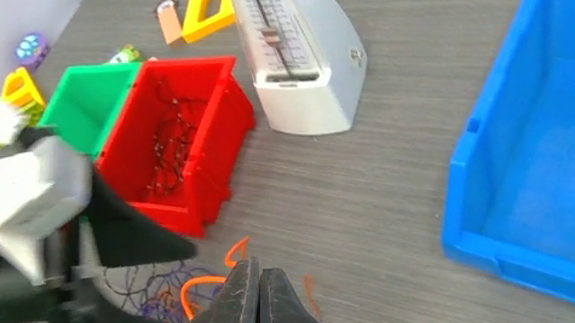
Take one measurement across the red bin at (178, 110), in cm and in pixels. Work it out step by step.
True size ≈ 13.4 cm
Edges: (124, 106), (235, 159)
Size in the image = √((235 - 124)² + (159 - 106)²) = 123 px
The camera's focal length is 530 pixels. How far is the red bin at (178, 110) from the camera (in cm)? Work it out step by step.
Distance from the camera = focal length × true size / size in the image = 530 × 13.4 / 123 = 57.7 cm
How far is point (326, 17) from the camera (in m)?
0.478
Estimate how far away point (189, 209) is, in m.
0.496
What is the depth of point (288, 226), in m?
0.504
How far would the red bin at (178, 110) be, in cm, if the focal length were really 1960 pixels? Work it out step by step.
Distance from the camera = focal length × true size / size in the image = 1960 × 13.4 / 123 = 213.5 cm
